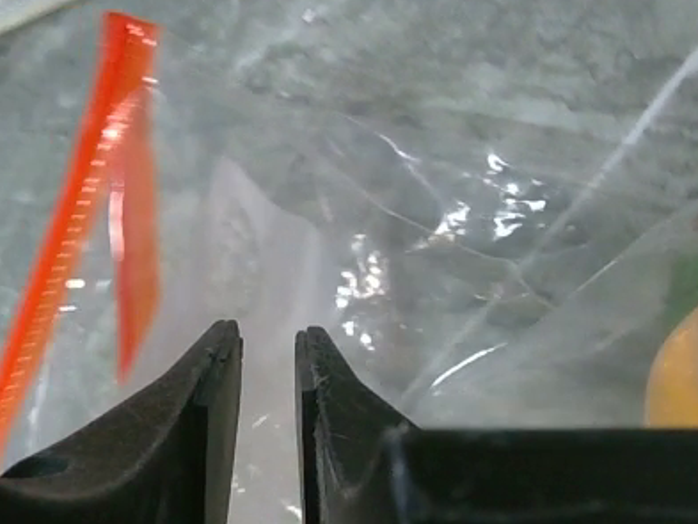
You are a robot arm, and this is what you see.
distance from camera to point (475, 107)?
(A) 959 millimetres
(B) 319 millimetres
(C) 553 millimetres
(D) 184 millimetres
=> (D) 184 millimetres
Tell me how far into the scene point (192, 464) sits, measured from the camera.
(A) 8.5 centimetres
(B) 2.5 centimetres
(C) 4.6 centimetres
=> (A) 8.5 centimetres
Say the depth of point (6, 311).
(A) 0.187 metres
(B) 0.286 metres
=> (B) 0.286 metres
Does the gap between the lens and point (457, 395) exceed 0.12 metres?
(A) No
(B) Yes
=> (B) Yes
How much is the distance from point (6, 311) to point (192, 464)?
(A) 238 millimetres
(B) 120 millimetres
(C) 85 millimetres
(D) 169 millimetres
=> (A) 238 millimetres
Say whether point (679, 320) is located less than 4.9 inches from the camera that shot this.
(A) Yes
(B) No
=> (B) No
